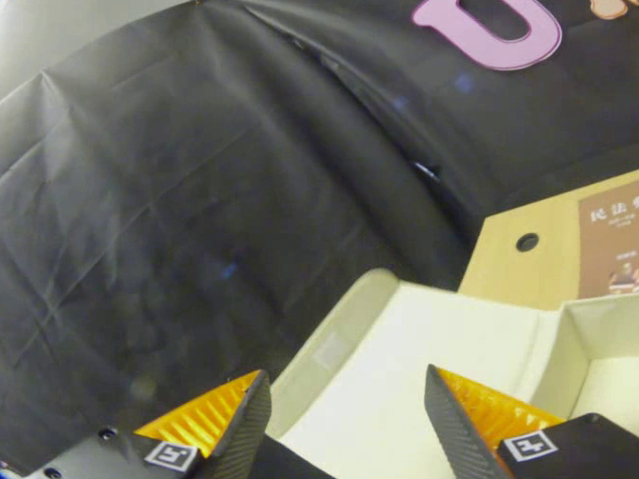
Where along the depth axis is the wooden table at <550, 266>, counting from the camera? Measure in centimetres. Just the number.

44.9

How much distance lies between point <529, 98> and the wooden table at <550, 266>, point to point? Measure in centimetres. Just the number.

47.4

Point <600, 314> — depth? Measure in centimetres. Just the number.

19.5

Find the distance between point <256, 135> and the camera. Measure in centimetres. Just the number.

70.5

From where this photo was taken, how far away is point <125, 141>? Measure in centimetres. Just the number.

58.4

